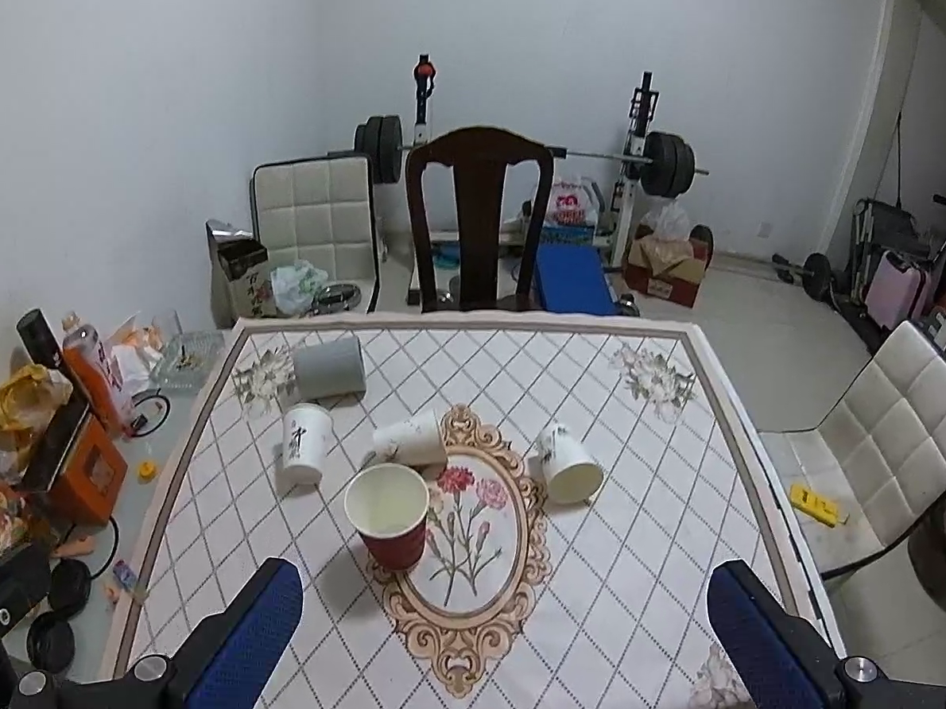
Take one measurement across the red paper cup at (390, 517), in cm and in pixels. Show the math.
True span ~ 8.0 cm
Endpoints: (347, 517), (425, 517)
Span in the image = 425 - 347 = 78 px
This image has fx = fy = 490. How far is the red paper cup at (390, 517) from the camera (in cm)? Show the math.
Distance = focal length * true span / span in the image = 490 * 8.0 / 78 = 50.3 cm
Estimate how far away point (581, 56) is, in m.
1.830
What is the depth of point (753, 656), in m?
0.086
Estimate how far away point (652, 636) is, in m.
0.504
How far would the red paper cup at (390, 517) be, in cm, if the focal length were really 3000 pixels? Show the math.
Distance = focal length * true span / span in the image = 3000 * 8.0 / 78 = 307.7 cm
